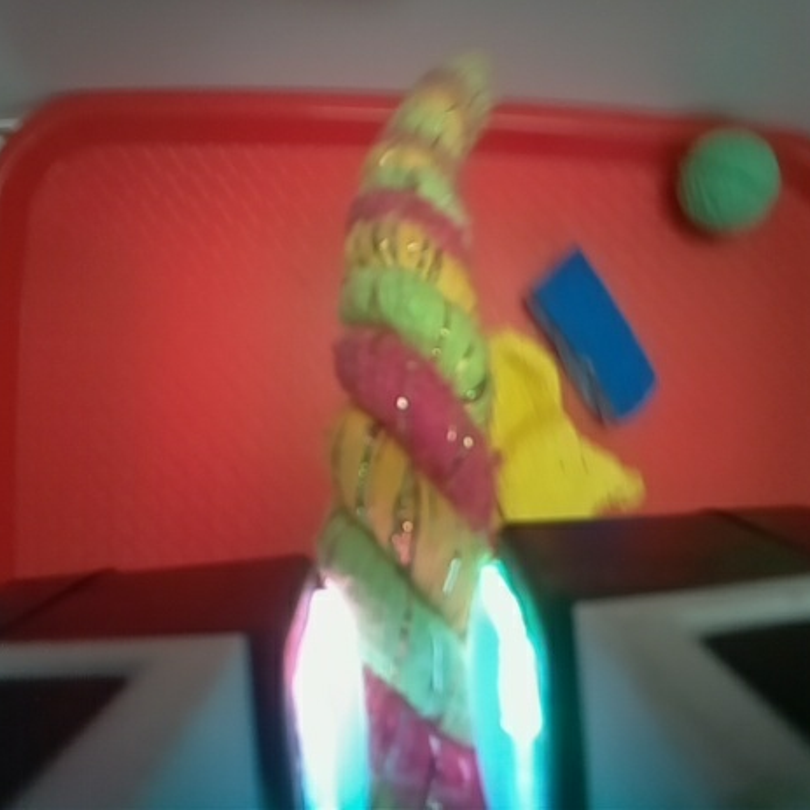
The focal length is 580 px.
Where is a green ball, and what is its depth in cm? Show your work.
Location: (728, 172)
Opposite edges: (729, 130), (729, 231)
Apparent span = 231 - 130 = 101 px
Actual span: about 3.9 cm
Distance = focal length * actual span / apparent span = 580 * 3.9 / 101 = 22.4 cm
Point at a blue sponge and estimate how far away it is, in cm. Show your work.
Location: (572, 307)
Opposite edges: (550, 273), (634, 408)
Apparent span = sqrt((634 - 550)^2 + (408 - 273)^2) = 159 px
Actual span: about 6.4 cm
Distance = focal length * actual span / apparent span = 580 * 6.4 / 159 = 23.3 cm
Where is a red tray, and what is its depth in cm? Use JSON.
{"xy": [153, 398], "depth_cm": 24.5}
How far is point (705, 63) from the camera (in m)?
0.204
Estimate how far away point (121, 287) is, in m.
0.246
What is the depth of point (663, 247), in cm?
24.8
